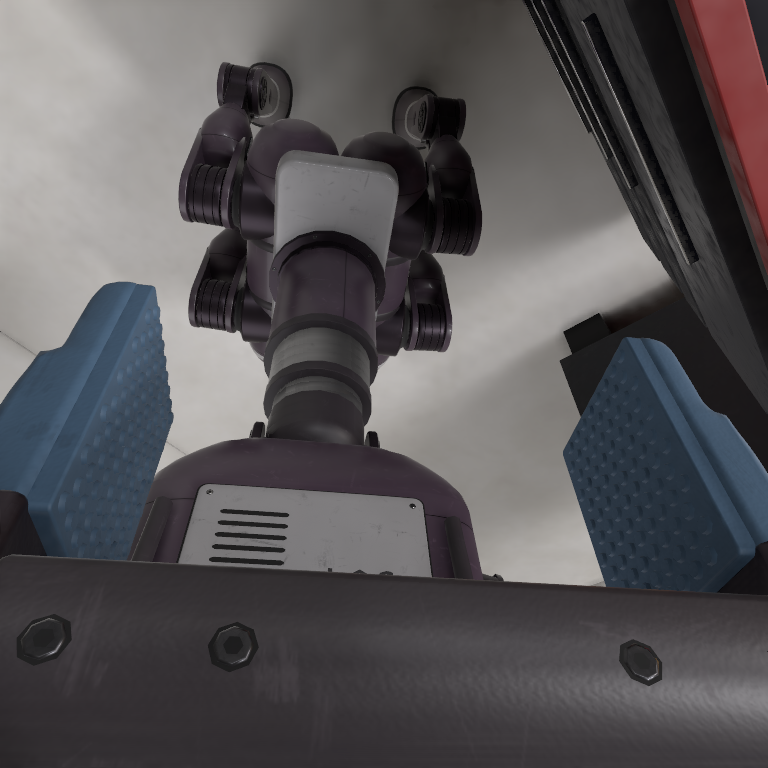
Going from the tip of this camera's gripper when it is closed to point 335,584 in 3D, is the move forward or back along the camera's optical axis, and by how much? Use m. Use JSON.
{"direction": "back", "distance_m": 0.066}

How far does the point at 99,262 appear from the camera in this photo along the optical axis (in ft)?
5.377

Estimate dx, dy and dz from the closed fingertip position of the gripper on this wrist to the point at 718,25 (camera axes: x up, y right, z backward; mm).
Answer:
(235, 220, -257)

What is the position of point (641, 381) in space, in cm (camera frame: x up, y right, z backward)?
(0.0, 5.1, -11.6)

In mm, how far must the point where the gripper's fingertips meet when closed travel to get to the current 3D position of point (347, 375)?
612

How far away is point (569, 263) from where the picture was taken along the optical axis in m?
1.680

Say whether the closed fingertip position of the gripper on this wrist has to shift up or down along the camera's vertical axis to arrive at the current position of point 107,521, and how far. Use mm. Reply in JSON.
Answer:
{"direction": "down", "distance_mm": 23}

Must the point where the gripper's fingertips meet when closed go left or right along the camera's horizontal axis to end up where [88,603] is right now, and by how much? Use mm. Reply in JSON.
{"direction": "left", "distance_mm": 30}

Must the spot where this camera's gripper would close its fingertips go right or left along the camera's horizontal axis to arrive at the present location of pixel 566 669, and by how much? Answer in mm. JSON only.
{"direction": "right", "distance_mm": 19}

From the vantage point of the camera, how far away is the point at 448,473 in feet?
7.569

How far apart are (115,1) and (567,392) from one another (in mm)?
1652

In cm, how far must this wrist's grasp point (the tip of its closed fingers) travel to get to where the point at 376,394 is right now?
187.8

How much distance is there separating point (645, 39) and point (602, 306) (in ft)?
4.466

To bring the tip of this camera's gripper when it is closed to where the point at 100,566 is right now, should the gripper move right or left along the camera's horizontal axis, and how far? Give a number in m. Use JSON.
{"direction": "left", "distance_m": 0.031}

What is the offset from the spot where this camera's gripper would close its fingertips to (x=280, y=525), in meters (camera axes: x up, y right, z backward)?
(-0.119, -0.087, -0.362)

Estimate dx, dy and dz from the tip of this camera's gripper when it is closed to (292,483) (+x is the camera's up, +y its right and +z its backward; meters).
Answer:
(-0.091, -0.084, -0.405)

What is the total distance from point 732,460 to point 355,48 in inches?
55.86

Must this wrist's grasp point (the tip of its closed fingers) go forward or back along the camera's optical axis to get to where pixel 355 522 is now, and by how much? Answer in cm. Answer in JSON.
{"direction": "forward", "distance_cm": 37.7}

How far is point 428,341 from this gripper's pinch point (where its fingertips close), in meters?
1.035

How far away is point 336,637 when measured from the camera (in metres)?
0.061
